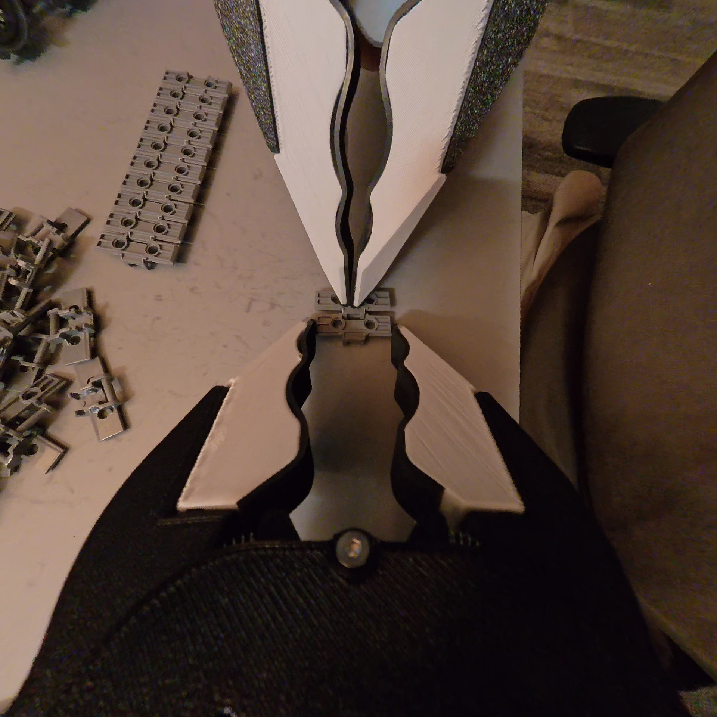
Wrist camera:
Which is farther away in this picture, the spot at (650, 343) or the spot at (702, 528)?
The spot at (650, 343)
Is the spot at (272, 224) in front of the spot at (648, 48), as seen from the camera? (Y/N)
Y
Can you tell how far the spot at (89, 548) is from the camera (inches)? A rough figure will do. Don't use digits.
Two inches
What is the depth value of the spot at (389, 497) (inches)? A rough figure will do. Don't use digits.
Five inches
depth of the spot at (595, 307)
Measure in inches. A rough figure will do. Don't use digits.
Seven inches
What's the distance between the spot at (89, 548) and the spot at (595, 307) (inches)? A rough figure will do. Don't use digits.
Nine inches
Estimate, in the real 3D scene, the distance from the spot at (650, 343) to the spot at (648, 48). Measure in inches. A rough figure will do. Don't use digits.
Eighty-four inches
